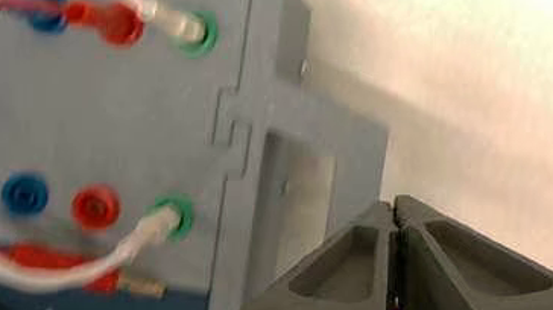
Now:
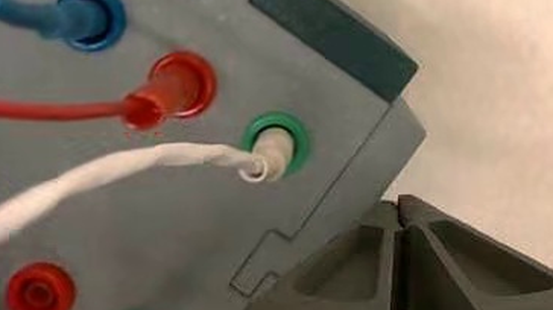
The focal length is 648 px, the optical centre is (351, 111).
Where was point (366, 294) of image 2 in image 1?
on the gripper
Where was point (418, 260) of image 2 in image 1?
on the gripper
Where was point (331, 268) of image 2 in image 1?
on the gripper
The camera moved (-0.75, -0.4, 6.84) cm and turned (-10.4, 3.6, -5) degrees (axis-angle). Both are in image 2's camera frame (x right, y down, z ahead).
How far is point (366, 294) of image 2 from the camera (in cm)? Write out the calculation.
Match in image 1: it moves with the camera, so can't triangulate
Depth: about 9.1 cm
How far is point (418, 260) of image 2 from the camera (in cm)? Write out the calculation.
Match in image 1: it moves with the camera, so can't triangulate
Depth: about 11.3 cm
